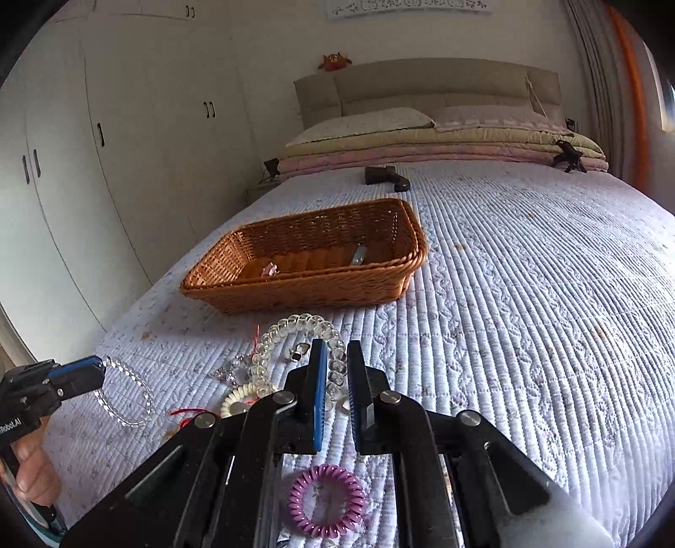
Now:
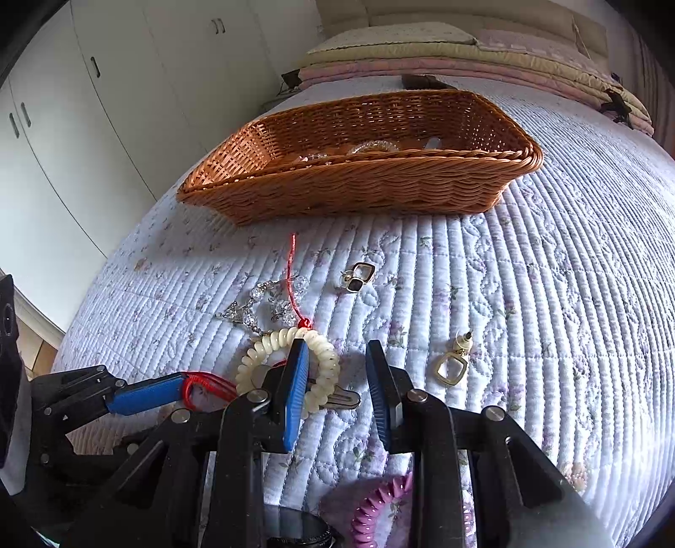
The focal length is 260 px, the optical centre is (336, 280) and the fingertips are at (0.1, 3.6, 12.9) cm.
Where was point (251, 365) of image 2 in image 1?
[230, 405]
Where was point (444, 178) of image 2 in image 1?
[353, 284]
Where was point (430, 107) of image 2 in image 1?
[367, 216]
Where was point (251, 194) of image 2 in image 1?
[231, 296]
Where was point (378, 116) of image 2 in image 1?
[327, 227]
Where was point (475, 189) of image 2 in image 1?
[379, 288]
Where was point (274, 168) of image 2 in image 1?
[246, 280]
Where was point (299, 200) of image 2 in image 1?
[263, 301]
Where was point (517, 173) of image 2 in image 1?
[404, 273]
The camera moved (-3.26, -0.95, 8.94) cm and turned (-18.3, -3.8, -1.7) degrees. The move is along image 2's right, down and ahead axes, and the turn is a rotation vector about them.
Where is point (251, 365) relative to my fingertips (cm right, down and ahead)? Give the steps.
Same point in image 1: (230, 405)
Lens distortion: too large to triangulate
Depth ≈ 12.9 cm
Right of the camera ≈ -4.6 cm
Down from the camera ≈ 4.5 cm
Offset = (right, down, depth) − fingertips = (-4.6, 4.5, 12.9) − (0.1, 3.6, 12.9) = (-4.7, 0.9, 0.0) cm
Between the fingers? maybe
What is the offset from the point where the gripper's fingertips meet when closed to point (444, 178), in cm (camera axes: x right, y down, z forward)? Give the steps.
Same point in image 1: (353, 284)
Lens distortion: too large to triangulate
Depth ≈ 13.5 cm
Right of the camera ≈ 6.3 cm
Down from the camera ≈ -6.0 cm
Offset = (right, down, depth) − fingertips = (6.3, -6.0, 13.5) − (0.1, 3.6, 12.9) = (6.2, -9.6, 0.6) cm
Between the fingers? no
